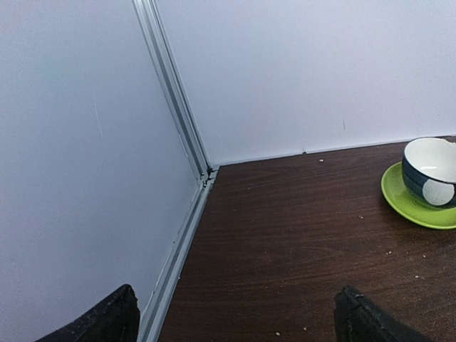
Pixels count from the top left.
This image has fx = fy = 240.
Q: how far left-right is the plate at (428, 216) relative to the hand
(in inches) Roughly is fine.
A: Right by 10 inches
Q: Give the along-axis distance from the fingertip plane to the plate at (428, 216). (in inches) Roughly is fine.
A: 5 inches
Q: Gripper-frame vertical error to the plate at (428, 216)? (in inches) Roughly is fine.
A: Down by 2 inches
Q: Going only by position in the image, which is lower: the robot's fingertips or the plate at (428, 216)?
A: The robot's fingertips
